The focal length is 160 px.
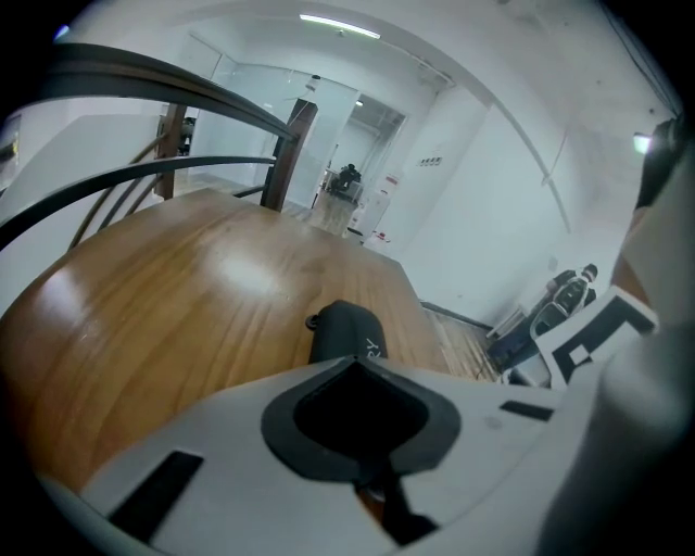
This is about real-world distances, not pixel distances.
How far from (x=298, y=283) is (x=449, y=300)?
2.359 m

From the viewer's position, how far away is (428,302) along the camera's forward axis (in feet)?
6.768

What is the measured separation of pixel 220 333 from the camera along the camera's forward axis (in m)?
0.124

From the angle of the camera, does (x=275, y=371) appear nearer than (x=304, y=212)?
Yes

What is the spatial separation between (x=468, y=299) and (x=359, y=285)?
2498mm

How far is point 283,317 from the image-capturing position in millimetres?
172

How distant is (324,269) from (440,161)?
1.941 meters

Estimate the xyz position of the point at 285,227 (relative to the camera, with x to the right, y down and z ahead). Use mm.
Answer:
(-143, -111, 341)

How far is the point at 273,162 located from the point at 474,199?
1.805 meters

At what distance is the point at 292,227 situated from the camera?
1.165 ft

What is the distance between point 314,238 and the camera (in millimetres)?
358

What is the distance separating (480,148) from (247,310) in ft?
6.716

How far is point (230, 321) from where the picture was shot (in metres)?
0.138

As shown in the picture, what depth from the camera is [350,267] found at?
32.6 centimetres

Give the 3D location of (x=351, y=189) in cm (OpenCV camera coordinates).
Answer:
(5.1, -286.7, 496.1)

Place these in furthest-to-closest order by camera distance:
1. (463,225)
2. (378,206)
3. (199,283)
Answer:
(378,206), (463,225), (199,283)

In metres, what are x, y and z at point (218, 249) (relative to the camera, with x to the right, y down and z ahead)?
(-0.192, -0.041, 0.202)

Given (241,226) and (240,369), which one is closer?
(240,369)

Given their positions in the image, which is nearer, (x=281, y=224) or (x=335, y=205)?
(x=281, y=224)

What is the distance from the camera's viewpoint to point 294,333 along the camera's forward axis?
0.534 ft

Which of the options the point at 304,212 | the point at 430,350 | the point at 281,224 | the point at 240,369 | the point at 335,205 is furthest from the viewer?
the point at 335,205

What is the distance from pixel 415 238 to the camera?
1.562 meters

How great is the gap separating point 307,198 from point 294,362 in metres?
3.494
